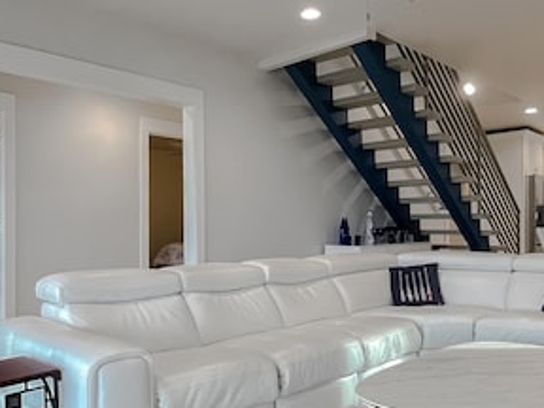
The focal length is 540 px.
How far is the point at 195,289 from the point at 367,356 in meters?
1.03

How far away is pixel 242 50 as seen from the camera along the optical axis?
4.96 m

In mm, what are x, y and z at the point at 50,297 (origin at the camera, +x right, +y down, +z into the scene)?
(-1061, 450, 2571)

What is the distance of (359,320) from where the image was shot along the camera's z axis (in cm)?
339

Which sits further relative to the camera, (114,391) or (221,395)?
(221,395)

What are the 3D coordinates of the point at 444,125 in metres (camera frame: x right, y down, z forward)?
(1.62, -0.73, 5.08)

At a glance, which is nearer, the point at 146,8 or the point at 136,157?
the point at 146,8

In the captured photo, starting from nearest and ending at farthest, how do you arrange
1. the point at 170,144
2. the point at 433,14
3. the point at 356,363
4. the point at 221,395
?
the point at 221,395 → the point at 356,363 → the point at 433,14 → the point at 170,144

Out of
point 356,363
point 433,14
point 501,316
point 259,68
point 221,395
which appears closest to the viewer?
point 221,395

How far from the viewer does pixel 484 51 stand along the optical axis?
4.97 metres

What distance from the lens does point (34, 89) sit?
16.8ft

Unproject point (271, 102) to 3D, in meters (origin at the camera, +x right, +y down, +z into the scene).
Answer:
(-0.01, -0.99, 5.39)

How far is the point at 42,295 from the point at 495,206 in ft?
16.3

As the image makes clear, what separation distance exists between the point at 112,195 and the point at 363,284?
9.55 feet

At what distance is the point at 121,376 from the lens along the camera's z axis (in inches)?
74.0

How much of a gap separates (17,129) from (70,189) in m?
0.72

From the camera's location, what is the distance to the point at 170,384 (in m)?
2.08

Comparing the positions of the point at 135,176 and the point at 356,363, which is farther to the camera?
the point at 135,176

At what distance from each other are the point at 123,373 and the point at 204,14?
3.01 metres

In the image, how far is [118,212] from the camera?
18.5 feet

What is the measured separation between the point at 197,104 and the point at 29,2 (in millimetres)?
1489

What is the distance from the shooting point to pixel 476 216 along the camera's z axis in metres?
5.89

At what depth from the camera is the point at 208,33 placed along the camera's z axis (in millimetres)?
4523
